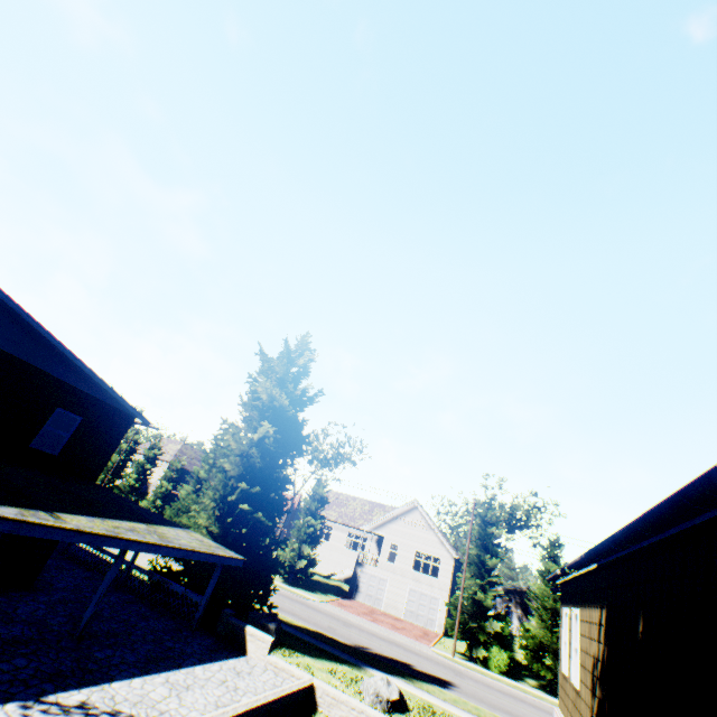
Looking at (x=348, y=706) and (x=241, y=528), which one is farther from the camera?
(x=241, y=528)

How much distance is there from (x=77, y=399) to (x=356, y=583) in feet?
114

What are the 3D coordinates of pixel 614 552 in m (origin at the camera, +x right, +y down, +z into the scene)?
(3.81, 2.90, 5.34)

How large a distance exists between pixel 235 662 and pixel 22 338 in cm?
1394

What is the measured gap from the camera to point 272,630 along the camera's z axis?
54.2 feet

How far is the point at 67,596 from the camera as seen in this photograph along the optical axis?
13938 mm

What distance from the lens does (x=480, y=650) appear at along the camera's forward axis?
27.6 metres

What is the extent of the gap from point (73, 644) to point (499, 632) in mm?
30194

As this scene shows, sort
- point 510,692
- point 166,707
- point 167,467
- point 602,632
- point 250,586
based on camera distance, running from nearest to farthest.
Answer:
point 602,632, point 166,707, point 250,586, point 510,692, point 167,467

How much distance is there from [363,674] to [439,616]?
22.2 m

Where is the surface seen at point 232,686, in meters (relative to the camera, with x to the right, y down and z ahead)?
(-3.96, 10.30, 11.27)

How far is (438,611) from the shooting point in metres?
35.0

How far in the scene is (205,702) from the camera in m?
9.81

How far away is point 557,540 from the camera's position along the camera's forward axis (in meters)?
31.0

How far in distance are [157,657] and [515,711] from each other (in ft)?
62.1

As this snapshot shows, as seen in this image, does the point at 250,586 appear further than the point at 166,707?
Yes

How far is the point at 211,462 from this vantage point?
19969 mm

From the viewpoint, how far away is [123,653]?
11.0m

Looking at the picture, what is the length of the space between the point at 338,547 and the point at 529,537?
2559cm

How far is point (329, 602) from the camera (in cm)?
3375

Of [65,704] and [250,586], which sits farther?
[250,586]

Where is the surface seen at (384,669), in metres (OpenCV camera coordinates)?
(1.34, 15.77, 18.19)

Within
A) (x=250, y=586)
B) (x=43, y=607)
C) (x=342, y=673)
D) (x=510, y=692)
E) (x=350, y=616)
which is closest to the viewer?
(x=43, y=607)
